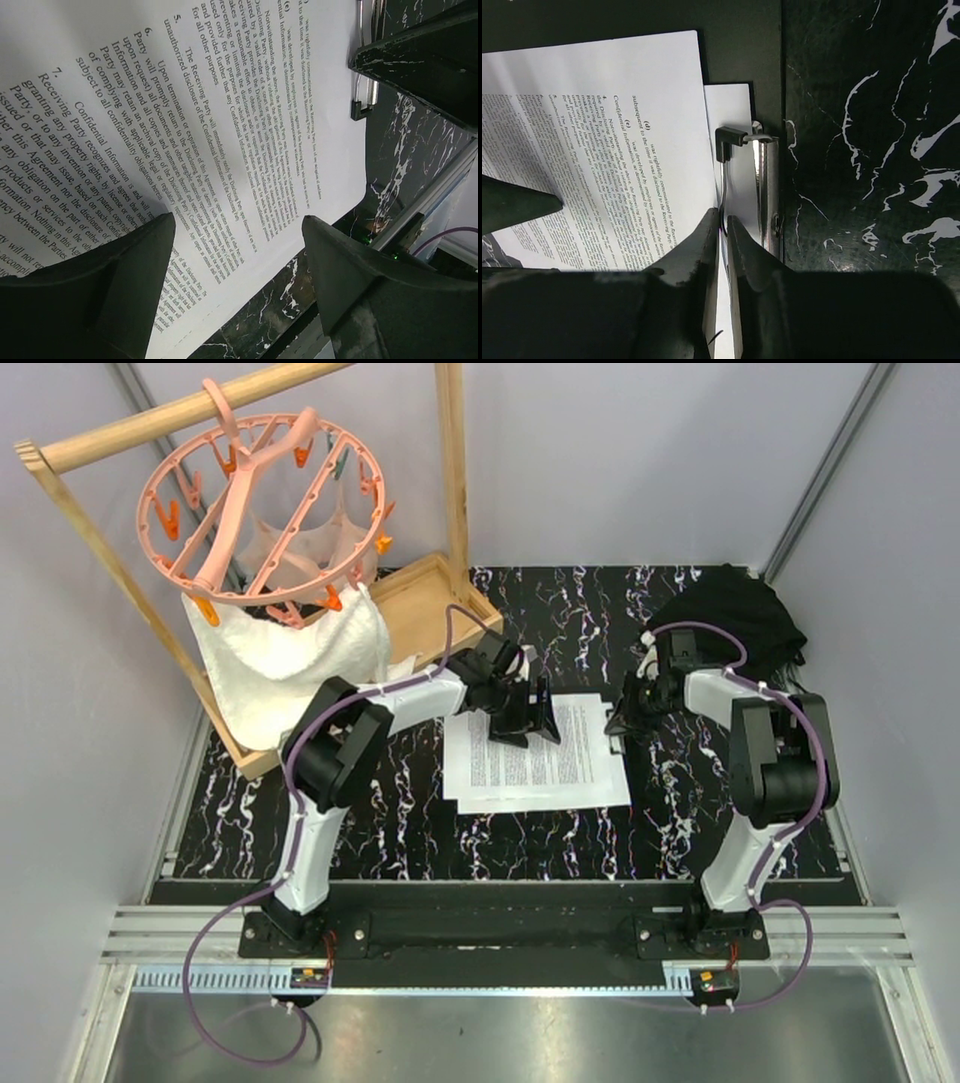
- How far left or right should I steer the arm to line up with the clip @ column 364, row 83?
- right: 87 mm
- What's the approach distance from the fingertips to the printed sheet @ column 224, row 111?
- 38 mm
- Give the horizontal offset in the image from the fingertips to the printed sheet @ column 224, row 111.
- left: 6 mm
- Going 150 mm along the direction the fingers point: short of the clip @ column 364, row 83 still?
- no
